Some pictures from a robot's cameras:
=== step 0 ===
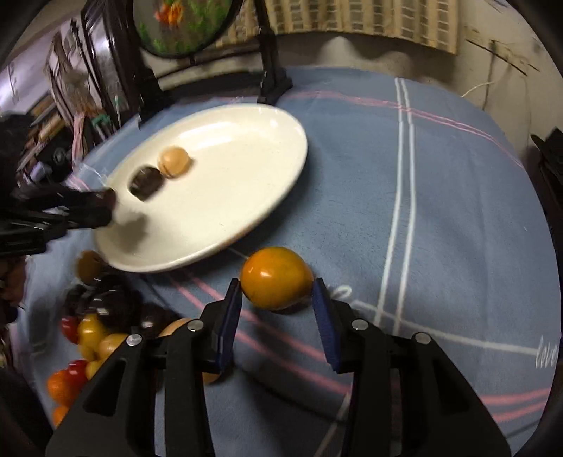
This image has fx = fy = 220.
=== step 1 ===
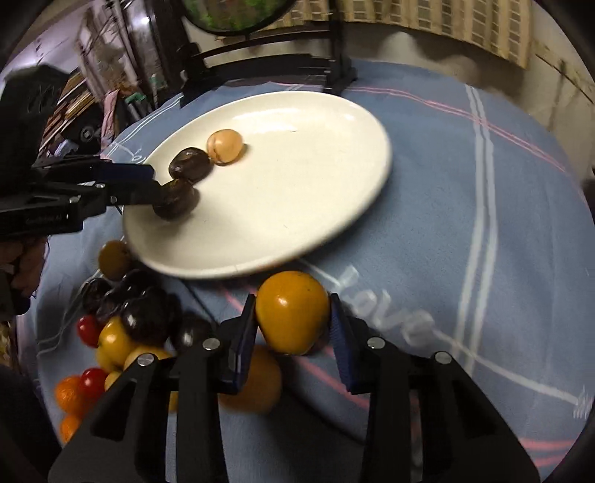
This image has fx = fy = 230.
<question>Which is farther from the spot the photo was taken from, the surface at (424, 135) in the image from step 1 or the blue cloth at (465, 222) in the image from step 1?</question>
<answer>surface at (424, 135) in the image from step 1</answer>
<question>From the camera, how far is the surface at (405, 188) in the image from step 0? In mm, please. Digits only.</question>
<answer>165</answer>
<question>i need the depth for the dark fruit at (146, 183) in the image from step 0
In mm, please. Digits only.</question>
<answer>210</answer>
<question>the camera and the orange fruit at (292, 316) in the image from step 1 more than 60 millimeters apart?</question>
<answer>yes</answer>
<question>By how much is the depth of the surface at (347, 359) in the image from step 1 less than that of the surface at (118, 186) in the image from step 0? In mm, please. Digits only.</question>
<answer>156</answer>
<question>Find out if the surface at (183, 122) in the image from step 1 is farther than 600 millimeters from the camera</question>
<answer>no</answer>
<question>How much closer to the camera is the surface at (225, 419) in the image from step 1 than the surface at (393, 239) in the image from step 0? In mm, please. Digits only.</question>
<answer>41</answer>
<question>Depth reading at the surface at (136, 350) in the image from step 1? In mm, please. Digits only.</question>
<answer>102</answer>
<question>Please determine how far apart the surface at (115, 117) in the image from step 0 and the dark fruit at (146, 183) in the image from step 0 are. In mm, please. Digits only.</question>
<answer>1813</answer>
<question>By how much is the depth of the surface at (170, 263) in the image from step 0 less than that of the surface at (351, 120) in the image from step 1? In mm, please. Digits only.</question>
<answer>68</answer>
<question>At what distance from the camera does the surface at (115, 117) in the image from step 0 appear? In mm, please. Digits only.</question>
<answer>1232</answer>
